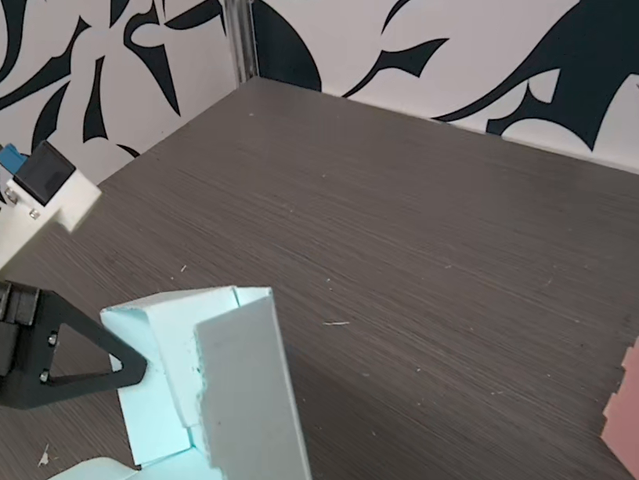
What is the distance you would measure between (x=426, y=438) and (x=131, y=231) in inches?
16.21

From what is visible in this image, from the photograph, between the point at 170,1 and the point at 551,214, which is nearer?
the point at 551,214

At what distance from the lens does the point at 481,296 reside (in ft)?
1.72

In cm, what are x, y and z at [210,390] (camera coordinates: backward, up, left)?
(-12.8, -3.6, 2.8)

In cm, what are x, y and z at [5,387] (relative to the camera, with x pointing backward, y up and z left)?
(-25.9, -7.6, 17.6)

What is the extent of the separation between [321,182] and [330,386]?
0.29 meters

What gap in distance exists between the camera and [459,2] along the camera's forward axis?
2.347ft

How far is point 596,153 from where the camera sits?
2.297 ft

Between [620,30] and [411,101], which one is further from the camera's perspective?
[411,101]

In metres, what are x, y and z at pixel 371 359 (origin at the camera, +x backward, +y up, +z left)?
(-0.475, -0.099, -0.042)

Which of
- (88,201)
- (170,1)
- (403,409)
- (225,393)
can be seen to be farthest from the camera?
(170,1)

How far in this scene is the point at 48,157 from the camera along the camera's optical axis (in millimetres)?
291

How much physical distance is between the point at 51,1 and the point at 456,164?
1.763ft

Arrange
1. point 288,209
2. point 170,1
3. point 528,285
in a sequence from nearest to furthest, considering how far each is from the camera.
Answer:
point 528,285 → point 288,209 → point 170,1

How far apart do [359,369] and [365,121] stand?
402 millimetres

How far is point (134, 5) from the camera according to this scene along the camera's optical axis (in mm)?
757

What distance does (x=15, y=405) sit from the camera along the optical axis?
0.863ft

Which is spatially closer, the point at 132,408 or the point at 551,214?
the point at 132,408

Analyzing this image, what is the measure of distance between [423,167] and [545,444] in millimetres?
347

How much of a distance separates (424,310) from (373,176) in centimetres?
21.4

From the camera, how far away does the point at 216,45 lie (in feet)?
2.98

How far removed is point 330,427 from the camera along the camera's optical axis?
1.392ft

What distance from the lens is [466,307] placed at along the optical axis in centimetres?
51.6
